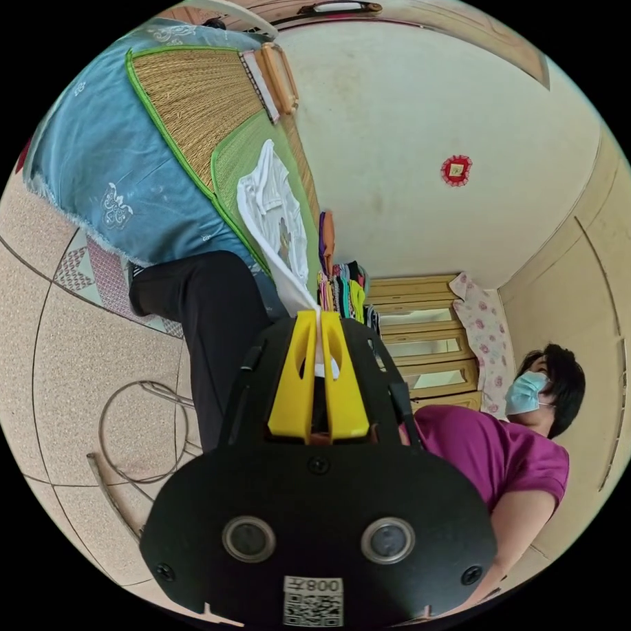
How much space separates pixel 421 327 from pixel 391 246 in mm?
1195

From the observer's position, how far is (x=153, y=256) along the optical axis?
0.464m

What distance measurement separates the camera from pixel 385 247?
2255 millimetres

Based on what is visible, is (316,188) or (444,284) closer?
(316,188)

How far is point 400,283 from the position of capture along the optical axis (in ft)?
8.978

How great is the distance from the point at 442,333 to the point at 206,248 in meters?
2.826

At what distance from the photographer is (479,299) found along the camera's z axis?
227.2 cm

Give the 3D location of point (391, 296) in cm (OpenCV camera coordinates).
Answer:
(111.1, -28.4, 270.3)

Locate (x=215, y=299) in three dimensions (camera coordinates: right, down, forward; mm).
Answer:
(-222, -35, 393)

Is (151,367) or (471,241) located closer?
(151,367)

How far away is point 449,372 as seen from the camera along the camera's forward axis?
216.3cm

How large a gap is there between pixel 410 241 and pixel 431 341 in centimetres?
137.8

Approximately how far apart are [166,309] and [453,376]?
9.682 feet

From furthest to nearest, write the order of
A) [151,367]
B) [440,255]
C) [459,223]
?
[440,255], [459,223], [151,367]

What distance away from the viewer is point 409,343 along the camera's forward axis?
8.122 ft

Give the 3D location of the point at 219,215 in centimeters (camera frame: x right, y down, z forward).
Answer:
(-23.4, -24.2, 40.0)

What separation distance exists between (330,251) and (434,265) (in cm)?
179.4

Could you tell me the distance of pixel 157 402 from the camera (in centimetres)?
75.8

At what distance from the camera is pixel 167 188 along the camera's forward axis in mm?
275

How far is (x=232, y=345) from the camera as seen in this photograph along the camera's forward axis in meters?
0.370

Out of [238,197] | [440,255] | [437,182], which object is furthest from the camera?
[440,255]

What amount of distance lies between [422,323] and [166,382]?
2.863m

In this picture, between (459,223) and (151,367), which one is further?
(459,223)
